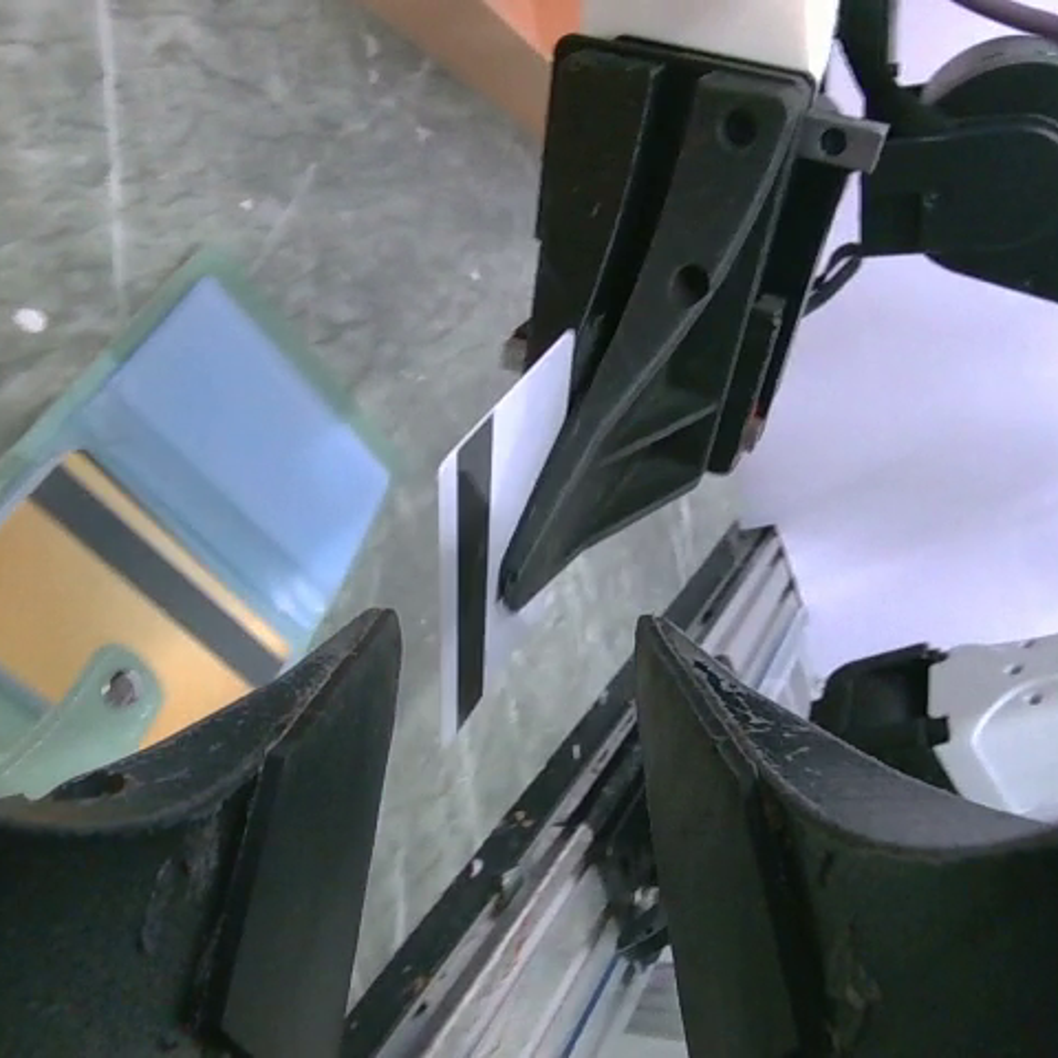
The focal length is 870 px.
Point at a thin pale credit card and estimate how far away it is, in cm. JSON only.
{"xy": [78, 574], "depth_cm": 21.5}
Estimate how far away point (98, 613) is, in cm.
21.7
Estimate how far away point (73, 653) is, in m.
0.210
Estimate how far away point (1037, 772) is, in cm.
34.9
